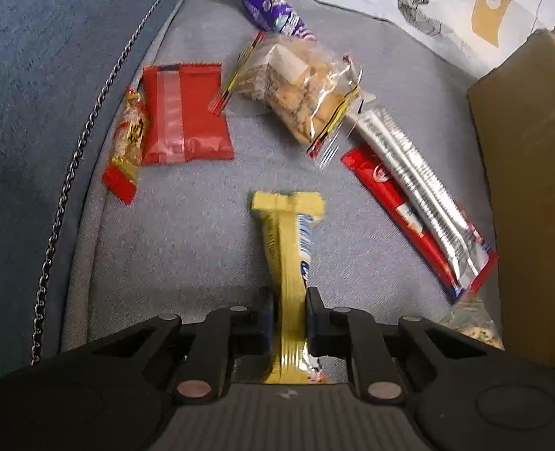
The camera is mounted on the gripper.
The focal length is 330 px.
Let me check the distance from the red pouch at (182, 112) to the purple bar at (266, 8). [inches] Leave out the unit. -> 5
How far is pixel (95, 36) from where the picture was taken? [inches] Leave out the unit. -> 5
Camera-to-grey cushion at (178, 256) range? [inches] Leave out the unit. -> 7
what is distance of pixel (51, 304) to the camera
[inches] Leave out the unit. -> 5
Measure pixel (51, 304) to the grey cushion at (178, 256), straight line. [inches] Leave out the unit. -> 3
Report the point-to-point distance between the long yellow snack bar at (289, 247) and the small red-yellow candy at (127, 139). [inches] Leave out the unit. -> 4
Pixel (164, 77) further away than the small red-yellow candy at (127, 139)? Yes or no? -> yes
